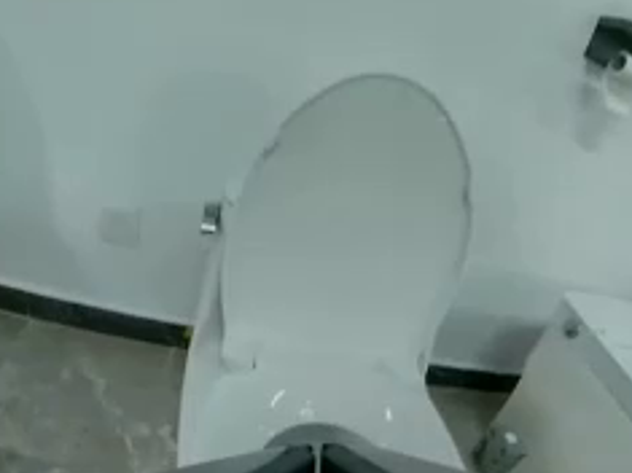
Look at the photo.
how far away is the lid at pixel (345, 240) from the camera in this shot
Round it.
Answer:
~56 centimeters
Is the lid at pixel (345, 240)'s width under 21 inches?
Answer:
yes
